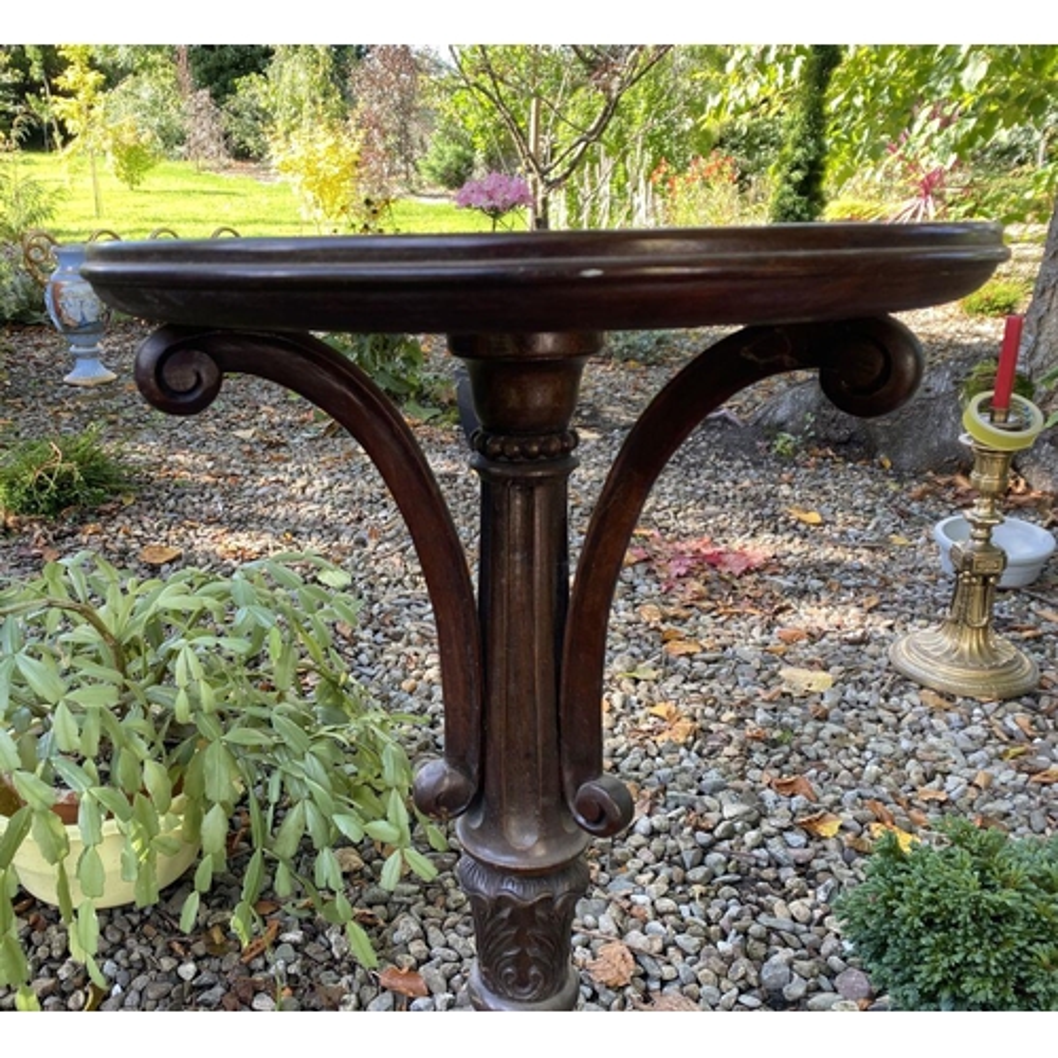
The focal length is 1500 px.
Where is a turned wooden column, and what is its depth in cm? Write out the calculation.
Pixel: (521, 671)
Opposite edges: (521, 1008), (527, 335)
Size in pixels = √((527 − 521)² + (1008 − 335)²) = 673 px
True size ≈ 45.7 cm
Distance = focal length × true size ÷ size in pixels = 1500 × 45.7 ÷ 673 = 101.9 cm
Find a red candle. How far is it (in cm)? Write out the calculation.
Pixel: (1008, 365)
Opposite edges: (999, 411), (1016, 316)
Size in pixels = √((1016 − 999)² + (411 − 316)²) = 97 px
True size ≈ 10.6 cm
Distance = focal length × true size ÷ size in pixels = 1500 × 10.6 ÷ 97 = 163.9 cm
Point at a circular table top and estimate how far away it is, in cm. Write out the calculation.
Pixel: (544, 280)
Opposite edges: (94, 286), (1008, 254)
Size in pixels = √((1008 − 94)² + (286 − 254)²) = 915 px
True size ≈ 49.4 cm
Distance = focal length × true size ÷ size in pixels = 1500 × 49.4 ÷ 915 = 81.0 cm
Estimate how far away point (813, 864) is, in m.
1.426
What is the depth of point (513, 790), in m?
1.031
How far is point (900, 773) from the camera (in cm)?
158.2
